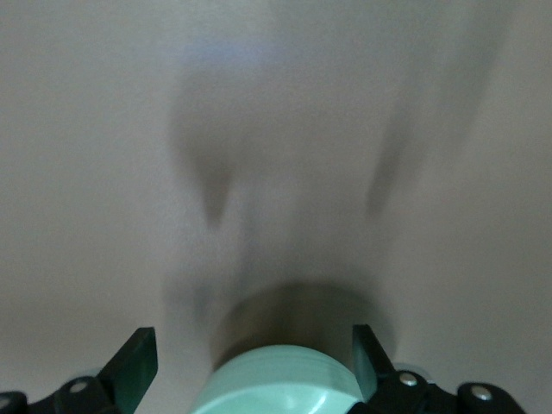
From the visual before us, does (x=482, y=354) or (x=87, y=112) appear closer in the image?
(x=87, y=112)

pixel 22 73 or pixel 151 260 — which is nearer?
pixel 22 73

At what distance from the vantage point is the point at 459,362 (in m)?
0.238

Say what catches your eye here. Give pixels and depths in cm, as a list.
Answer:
- green bowl (285,383): 17.0 cm

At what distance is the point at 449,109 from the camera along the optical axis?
0.580ft

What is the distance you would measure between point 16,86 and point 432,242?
0.246 metres

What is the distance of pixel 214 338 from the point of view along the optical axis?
22.9 centimetres

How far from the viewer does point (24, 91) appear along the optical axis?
16.9cm

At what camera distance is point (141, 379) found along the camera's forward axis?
132 mm

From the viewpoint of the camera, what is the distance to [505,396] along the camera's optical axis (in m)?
0.094

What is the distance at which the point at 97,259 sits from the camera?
0.207 m

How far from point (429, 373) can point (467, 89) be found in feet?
0.645

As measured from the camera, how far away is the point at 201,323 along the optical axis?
0.736 ft

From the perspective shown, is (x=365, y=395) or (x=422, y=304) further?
(x=422, y=304)

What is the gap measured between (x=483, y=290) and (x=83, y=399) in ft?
0.743

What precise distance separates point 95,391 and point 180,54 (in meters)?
0.147

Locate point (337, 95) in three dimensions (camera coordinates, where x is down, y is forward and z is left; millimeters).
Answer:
(-59, 173, -31)

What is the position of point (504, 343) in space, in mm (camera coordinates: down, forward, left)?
(95, 232, -159)
